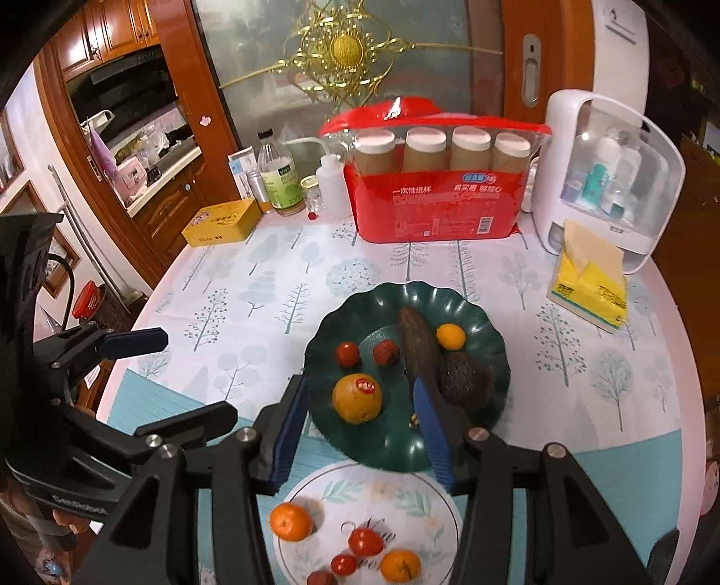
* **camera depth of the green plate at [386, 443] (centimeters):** 26.8
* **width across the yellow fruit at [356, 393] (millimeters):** 49
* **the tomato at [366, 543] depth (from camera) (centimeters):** 19.2
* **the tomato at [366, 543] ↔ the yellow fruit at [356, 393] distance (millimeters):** 157
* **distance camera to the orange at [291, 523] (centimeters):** 20.4
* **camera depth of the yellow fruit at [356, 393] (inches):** 10.3
